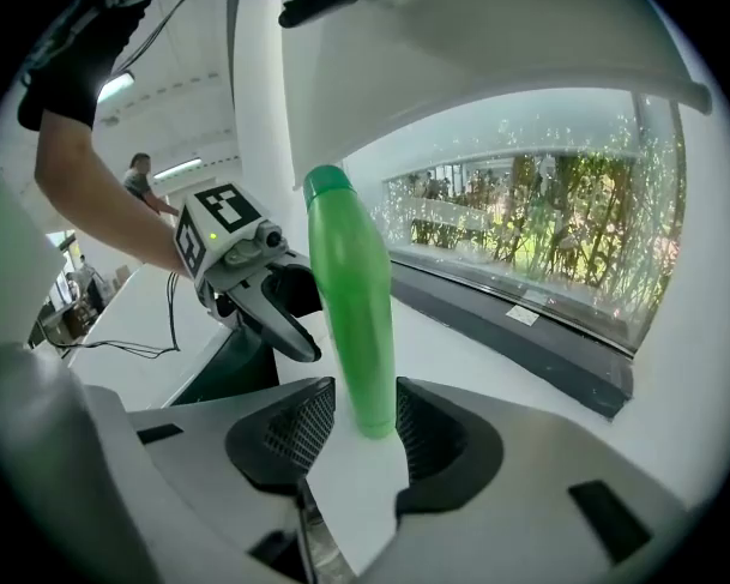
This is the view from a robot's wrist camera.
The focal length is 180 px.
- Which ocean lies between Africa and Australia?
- The Indian Ocean lies between Africa and Australia.
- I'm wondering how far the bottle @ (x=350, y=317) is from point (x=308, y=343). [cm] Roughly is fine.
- 7 cm
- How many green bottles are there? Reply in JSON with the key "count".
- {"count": 1}
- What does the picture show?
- A fisheye view from a gripper shows a green bottle on a white surface by a window, with a second gripper near it and a person's arm behind.
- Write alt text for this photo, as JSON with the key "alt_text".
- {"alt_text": "Wrist-camera view of a green bottle between gripper jaws, with another gripper beside it and a window showing plants outside."}
